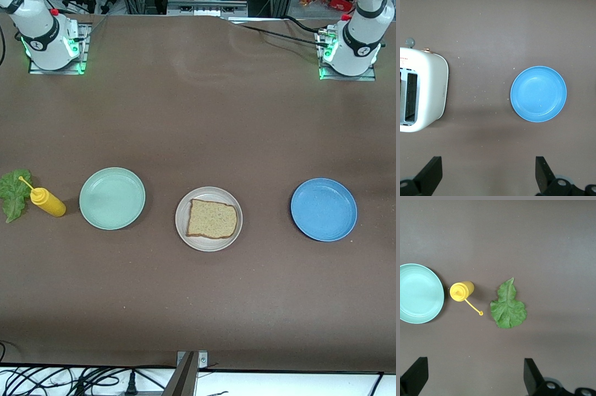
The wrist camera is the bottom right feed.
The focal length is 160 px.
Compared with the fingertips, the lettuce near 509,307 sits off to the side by 8.3 cm to the right.
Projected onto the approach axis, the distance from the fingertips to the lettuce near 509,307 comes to 38.4 cm.
